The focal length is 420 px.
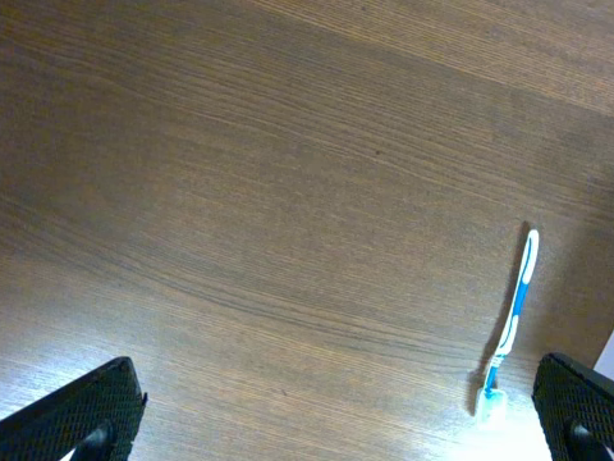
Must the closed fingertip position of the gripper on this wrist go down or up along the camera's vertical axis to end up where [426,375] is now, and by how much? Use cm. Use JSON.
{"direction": "down", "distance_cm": 10.3}

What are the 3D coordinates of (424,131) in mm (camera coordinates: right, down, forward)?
(107, -90, 370)

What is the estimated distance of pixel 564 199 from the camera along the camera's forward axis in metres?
0.363

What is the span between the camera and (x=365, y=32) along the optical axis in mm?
370

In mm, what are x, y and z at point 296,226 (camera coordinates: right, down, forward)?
(-9, -4, 384)

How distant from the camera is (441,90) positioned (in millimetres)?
367

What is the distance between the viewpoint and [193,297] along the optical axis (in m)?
0.395

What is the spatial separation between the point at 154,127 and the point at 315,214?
0.166 m

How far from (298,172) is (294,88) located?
0.075 metres

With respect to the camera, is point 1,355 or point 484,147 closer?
point 484,147

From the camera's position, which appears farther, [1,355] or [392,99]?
[1,355]

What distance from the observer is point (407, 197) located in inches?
14.75

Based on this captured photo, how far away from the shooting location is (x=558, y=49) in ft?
1.170

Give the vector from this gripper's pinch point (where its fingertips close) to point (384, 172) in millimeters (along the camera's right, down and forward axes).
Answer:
(64, -87, 280)

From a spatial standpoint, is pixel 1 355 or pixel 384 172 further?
pixel 1 355

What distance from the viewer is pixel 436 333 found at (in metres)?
0.380

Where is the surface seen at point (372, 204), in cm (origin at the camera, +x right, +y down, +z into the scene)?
(6.1, -2.4, 37.7)

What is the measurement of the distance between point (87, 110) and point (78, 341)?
21.3 centimetres

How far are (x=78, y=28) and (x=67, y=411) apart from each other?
0.412 meters

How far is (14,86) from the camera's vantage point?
396 mm

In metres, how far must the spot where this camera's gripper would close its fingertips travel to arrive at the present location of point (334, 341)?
0.302

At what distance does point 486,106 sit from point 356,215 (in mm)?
155

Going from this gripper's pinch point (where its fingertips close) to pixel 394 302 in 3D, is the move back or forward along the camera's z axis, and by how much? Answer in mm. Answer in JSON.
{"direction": "forward", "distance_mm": 286}

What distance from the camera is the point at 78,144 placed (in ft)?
1.294

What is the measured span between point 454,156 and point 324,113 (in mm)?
125
